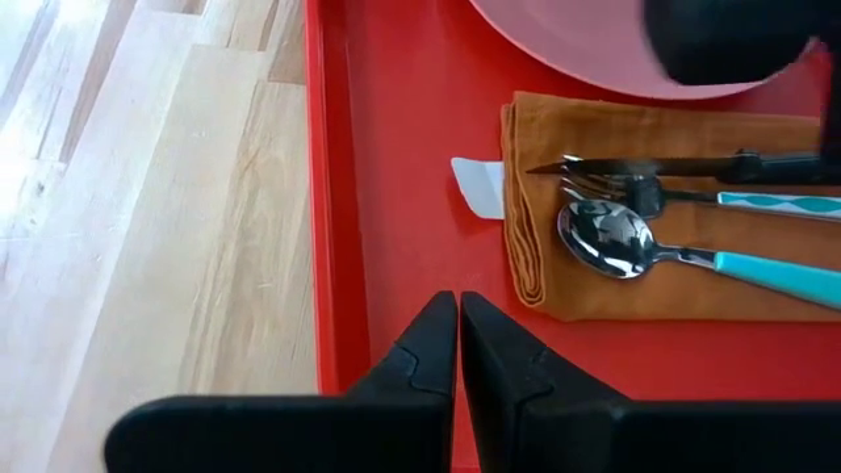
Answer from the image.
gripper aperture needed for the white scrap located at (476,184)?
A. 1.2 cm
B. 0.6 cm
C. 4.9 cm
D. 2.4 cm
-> D
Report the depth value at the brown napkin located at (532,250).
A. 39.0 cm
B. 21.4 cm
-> B
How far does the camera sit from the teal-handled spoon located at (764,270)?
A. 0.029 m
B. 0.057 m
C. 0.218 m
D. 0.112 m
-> C
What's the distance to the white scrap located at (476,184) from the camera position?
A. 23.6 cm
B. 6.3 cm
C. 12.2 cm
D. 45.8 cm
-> A
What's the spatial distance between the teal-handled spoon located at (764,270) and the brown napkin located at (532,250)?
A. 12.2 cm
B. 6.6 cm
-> A
